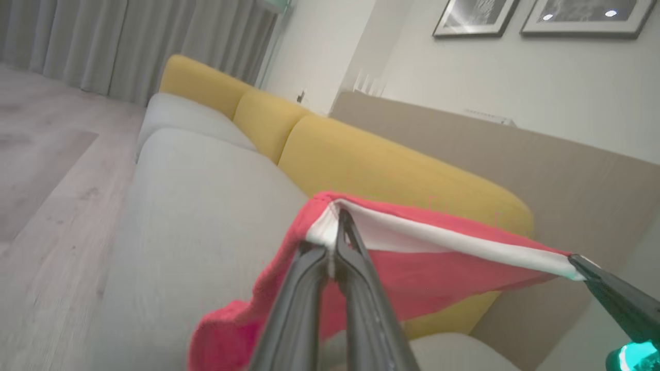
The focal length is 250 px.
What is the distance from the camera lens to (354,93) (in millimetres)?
1565

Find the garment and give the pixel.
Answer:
(439,268)

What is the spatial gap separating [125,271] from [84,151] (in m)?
1.406

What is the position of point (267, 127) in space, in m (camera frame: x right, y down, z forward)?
(-0.413, -0.459, 1.647)

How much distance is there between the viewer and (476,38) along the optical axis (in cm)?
128.8

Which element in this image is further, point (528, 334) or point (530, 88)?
point (530, 88)

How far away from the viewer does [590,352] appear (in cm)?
59.4

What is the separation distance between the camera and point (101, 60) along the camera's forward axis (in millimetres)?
2371

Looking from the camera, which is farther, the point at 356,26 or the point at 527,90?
the point at 356,26

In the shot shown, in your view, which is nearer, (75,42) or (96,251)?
(96,251)

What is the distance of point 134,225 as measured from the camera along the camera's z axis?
48.5 centimetres

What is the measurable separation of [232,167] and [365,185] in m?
0.485

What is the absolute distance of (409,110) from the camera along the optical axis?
119.4 cm

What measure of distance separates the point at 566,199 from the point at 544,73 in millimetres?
672

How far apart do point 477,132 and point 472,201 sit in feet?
1.441

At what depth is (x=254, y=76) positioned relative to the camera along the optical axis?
10.545ft

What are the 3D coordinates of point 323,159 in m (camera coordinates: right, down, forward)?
(-0.033, -0.163, 1.109)

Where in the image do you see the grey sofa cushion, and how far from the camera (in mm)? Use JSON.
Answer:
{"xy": [207, 217], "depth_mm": 546}

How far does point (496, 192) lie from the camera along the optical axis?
0.626m
